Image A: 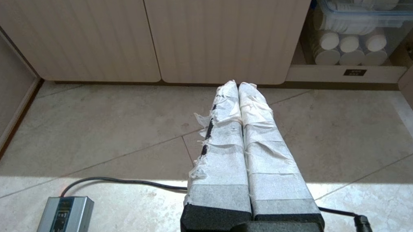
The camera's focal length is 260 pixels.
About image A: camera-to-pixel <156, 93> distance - 956 mm
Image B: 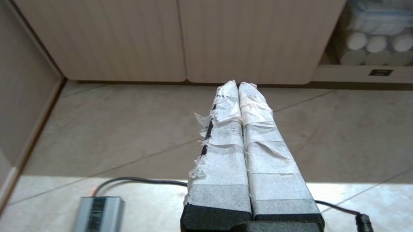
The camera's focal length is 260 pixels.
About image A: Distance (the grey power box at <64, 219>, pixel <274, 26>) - 730 mm
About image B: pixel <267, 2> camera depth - 648 mm
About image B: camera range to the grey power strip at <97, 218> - 665 mm
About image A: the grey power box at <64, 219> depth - 666 mm
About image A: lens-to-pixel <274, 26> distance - 708 mm
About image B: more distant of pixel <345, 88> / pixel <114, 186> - pixel <345, 88>
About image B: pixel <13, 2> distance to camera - 735 mm
